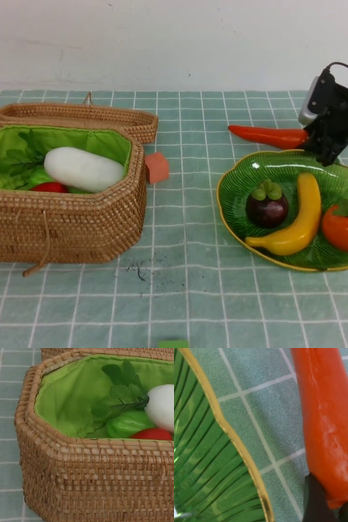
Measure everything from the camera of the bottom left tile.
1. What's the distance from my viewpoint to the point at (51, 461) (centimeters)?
Roughly 33 centimeters.
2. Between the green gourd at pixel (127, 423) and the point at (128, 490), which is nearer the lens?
The point at (128, 490) is closest.
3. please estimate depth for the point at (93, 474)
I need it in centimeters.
The depth is 33 centimeters.
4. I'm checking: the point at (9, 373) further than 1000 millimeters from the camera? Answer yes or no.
No
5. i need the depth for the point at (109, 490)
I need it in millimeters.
349 millimeters, roughly.
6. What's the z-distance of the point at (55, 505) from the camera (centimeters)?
Somewhere near 37 centimeters.
